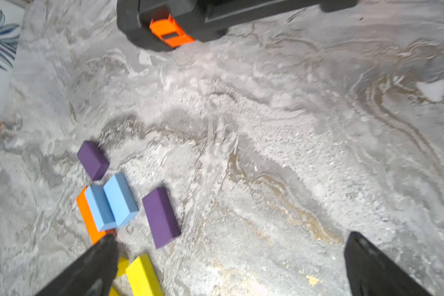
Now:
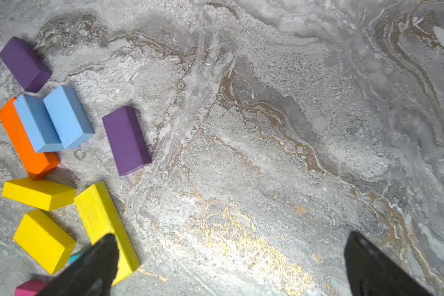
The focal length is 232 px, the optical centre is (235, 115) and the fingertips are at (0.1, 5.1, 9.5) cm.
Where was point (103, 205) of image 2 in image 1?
[146, 275]
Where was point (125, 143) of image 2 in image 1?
[159, 218]
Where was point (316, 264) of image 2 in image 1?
out of view
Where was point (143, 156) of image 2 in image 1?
[172, 229]
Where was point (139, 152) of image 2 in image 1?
[169, 226]
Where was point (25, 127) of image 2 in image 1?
[91, 211]
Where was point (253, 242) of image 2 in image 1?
out of view
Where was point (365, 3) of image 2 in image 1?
[344, 71]
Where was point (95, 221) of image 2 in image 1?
[142, 289]
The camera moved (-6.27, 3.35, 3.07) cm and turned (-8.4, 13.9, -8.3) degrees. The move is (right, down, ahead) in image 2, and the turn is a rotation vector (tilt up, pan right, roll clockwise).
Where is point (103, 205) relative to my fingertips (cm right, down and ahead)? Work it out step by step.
In image 1: (146, 275)
Lens distortion: small
With the camera's turn undone = (146, 275) rotated by (8.4, -13.9, 8.3) degrees = (63, 228)
Parallax in x = 63 - 103 = -40 px
Pixels from centre = 63 - 235 = -172 px
Depth = (focal length * move right - pixels from centre * move ahead) / parallax = (232 * (-6.27) - (-172) * 3.07) / (-40) = (-1454.64 - (-528.04)) / (-40) = -926.6 / (-40) = 23.2 cm
Right of the camera ~ -13.2 cm
Down from the camera ~ 8.4 cm
From the fingertips = (right, down, depth) - fingertips = (-13.2, 8.4, 23.2) - (0.1, 5.1, 9.5) = (-13.3, 3.3, 13.7) cm
Would closing now pinch that exact spot? no
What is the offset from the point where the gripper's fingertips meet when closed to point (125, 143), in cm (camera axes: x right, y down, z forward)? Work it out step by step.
In image 1: (159, 218)
Lens distortion: small
With the camera's turn undone = (159, 218) rotated by (8.4, -13.9, 8.3) degrees = (83, 173)
Parallax in x = 83 - 125 = -42 px
Pixels from centre = 83 - 235 = -152 px
Depth = (focal length * move right - pixels from centre * move ahead) / parallax = (232 * (-6.27) - (-152) * 3.07) / (-42) = (-1454.64 - (-466.64)) / (-42) = -988 / (-42) = 23.5 cm
Right of the camera ~ -11.1 cm
Down from the camera ~ 2.6 cm
From the fingertips = (right, down, depth) - fingertips = (-11.1, 2.6, 23.5) - (0.1, 5.1, 9.5) = (-11.2, -2.5, 14.0) cm
Would closing now pinch that exact spot? no
